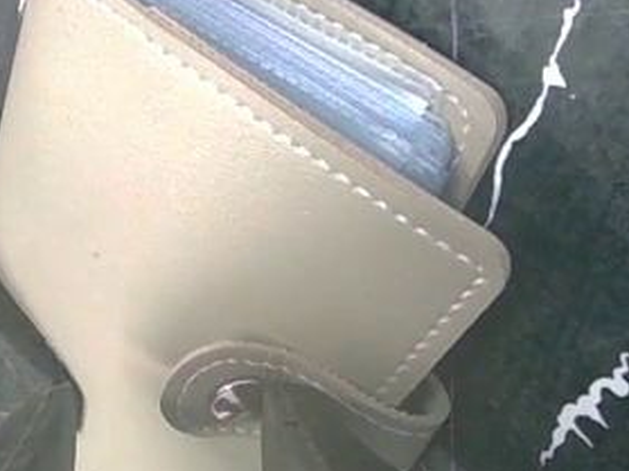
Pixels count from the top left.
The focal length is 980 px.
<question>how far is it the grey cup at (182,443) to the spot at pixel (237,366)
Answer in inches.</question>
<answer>There isn't a grey cup in this view.</answer>
